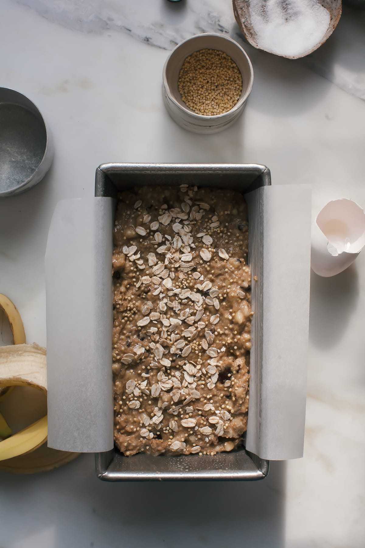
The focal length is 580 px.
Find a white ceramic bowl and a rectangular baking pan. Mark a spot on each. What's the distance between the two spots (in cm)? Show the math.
White ceramic bowl: pixel (175, 96), depth: about 47.7 cm
Rectangular baking pan: pixel (180, 463), depth: about 42.7 cm
Gap across the image: about 28.6 cm
Depth gap = 47.7 - 42.7 = 5.0 cm
Distance = sqrt(gap across the image^2 + depth gap^2) = sqrt(28.6^2 + 5.0^2) = 29.0 cm
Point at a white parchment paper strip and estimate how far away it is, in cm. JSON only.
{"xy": [278, 318], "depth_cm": 41.1}
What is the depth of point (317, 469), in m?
0.48
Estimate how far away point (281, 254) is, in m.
0.41
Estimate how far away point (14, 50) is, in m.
0.49
